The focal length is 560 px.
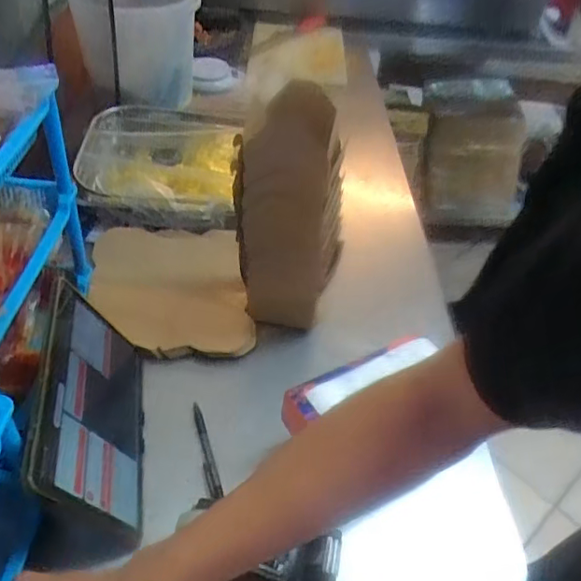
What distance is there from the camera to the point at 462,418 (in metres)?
0.393

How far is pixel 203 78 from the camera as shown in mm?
1366

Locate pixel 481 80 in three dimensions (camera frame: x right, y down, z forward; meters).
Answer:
(0.755, -0.829, 2.214)

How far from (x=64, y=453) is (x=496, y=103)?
6.805 ft

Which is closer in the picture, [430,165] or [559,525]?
[559,525]

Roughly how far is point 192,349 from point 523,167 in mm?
2077

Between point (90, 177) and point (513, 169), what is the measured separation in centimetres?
184.7

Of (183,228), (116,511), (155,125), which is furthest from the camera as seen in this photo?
(155,125)

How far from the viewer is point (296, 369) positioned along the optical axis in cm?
77.1

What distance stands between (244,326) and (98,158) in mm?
415

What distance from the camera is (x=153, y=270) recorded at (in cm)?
83.7

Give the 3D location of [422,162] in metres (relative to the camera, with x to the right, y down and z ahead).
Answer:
(0.476, -0.459, 2.018)

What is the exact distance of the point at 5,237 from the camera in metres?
0.611

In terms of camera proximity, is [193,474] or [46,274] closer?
[193,474]

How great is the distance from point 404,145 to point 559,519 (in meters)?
1.247

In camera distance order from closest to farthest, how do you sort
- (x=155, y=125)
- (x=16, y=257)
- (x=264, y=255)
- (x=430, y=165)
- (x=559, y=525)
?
1. (x=16, y=257)
2. (x=264, y=255)
3. (x=155, y=125)
4. (x=559, y=525)
5. (x=430, y=165)

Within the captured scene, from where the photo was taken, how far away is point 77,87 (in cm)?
114.0

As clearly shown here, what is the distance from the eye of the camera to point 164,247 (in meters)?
0.883

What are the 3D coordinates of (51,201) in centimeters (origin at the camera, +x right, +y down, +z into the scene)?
(-29.3, -11.0, 68.8)

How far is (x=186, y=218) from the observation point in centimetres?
90.4

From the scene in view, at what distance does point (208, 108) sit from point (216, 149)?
244 mm

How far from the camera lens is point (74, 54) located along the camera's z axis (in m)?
1.093

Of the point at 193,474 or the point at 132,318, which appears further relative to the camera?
the point at 132,318
